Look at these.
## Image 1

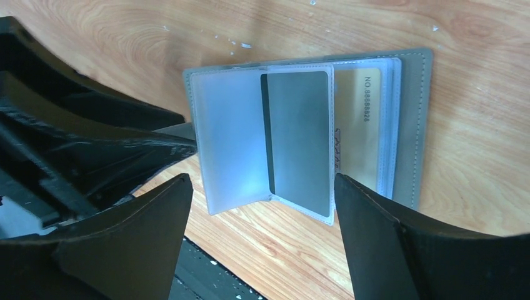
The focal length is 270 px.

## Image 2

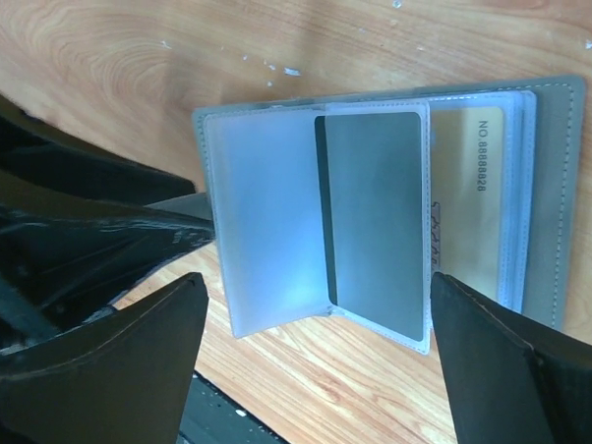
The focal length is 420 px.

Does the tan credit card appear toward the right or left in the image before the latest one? right
